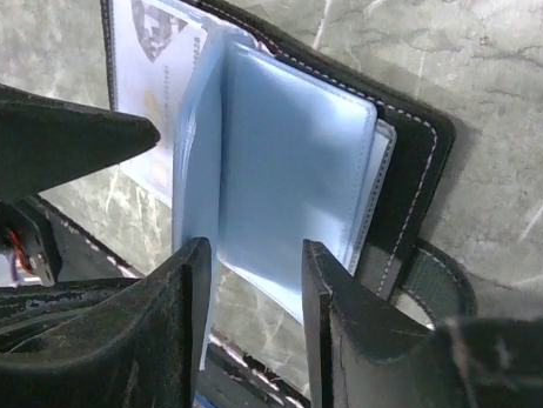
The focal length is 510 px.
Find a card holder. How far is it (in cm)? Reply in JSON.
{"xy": [309, 152], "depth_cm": 16.0}
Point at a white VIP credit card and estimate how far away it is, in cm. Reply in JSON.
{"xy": [161, 34], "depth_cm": 18.9}
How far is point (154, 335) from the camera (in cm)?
8.2
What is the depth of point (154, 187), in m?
0.252
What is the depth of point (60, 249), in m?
0.401
